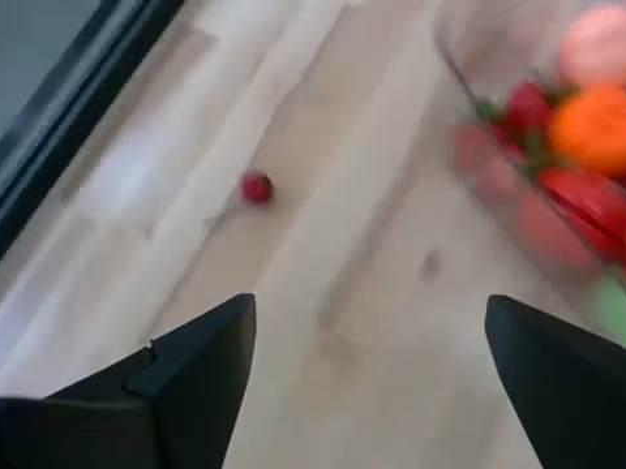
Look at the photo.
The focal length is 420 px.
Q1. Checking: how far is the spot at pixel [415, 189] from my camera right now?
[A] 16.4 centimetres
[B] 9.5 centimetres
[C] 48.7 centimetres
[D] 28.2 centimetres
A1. [D]

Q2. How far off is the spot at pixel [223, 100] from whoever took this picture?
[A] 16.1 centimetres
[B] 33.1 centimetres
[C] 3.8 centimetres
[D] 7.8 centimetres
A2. [B]

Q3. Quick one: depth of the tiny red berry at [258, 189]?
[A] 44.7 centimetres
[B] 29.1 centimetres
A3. [B]

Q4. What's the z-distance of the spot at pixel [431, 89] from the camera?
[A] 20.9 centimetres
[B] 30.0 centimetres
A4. [B]

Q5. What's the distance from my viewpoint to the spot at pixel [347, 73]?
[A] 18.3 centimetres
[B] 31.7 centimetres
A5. [B]

